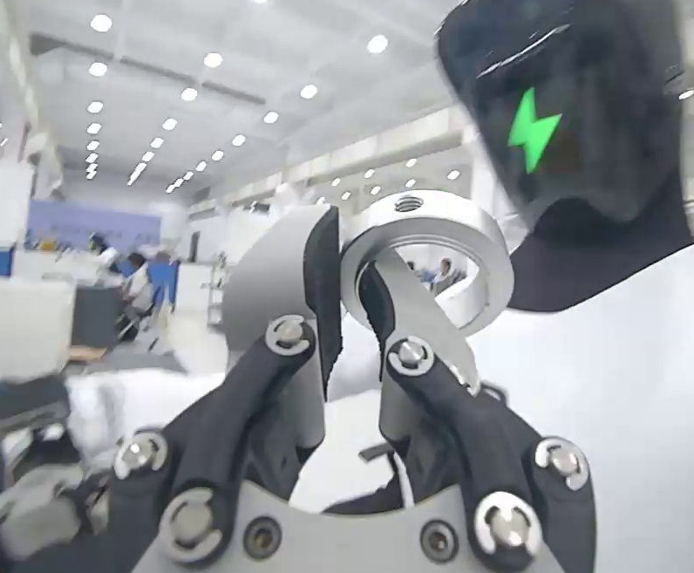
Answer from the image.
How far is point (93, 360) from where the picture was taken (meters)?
1.309 meters
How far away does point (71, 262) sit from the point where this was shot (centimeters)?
441.4 centimeters
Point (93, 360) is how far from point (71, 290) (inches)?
9.7 inches
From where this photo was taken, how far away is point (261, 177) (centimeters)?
841.5 centimeters
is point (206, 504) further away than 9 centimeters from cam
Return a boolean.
False
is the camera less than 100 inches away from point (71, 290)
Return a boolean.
True
